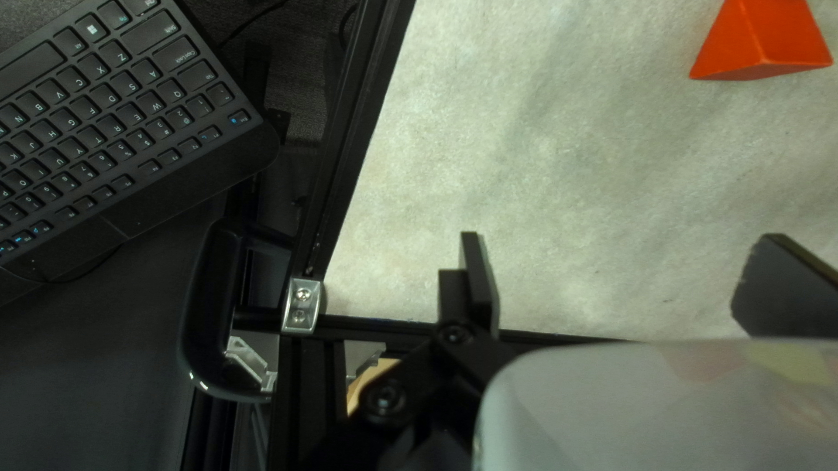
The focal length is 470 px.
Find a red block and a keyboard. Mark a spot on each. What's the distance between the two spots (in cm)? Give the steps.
Red block: at (764, 43), depth ≈ 20.3 cm
Keyboard: at (126, 105), depth ≈ 35.1 cm
Offset in the image plane ≈ 37.1 cm
Depth offset = 35.1 − 20.3 = 14.8 cm
Total distance = √(offset in the image plane² + depth offset²) = √(37.1² + 14.8²) = 39.9 cm
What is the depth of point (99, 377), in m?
0.60
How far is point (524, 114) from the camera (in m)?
0.24
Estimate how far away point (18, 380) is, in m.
0.57
